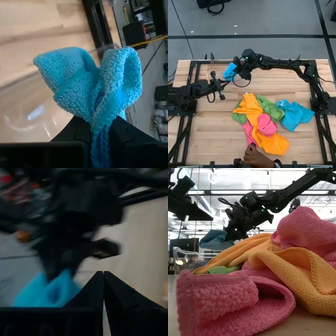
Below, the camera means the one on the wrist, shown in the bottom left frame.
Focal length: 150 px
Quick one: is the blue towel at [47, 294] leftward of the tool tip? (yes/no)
yes
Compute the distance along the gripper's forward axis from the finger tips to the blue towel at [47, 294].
46 mm
